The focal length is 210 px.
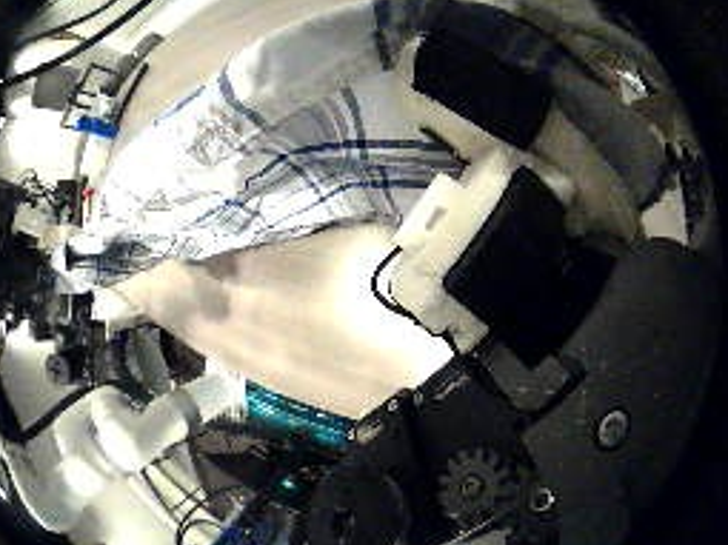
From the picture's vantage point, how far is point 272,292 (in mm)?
292

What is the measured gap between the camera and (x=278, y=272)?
0.945 feet

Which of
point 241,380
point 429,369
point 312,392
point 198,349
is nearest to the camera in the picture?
point 429,369

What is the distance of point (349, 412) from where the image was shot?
27.8cm

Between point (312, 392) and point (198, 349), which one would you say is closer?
point (312, 392)

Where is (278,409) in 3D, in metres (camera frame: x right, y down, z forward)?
(-0.181, 0.310, 0.406)

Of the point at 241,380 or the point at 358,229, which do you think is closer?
the point at 358,229

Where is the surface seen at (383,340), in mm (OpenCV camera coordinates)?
(26, 85, 264)

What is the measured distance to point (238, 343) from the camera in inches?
12.26

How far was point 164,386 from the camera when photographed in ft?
2.808

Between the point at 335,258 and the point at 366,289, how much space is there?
5.6 cm

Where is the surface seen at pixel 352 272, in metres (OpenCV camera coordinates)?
(-0.014, 0.000, 0.267)

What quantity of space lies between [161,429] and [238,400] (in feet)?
0.667

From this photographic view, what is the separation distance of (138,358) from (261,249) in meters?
1.656

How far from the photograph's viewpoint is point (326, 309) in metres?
0.277

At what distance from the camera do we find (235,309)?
12.14 inches

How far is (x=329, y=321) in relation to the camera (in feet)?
0.908

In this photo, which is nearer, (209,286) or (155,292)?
(209,286)

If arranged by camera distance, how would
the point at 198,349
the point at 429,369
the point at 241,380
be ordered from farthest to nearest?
the point at 241,380 → the point at 198,349 → the point at 429,369

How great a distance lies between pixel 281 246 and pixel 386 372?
0.221 metres

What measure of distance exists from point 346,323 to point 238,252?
0.664ft

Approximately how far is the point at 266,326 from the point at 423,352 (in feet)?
0.734

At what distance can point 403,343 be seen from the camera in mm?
259
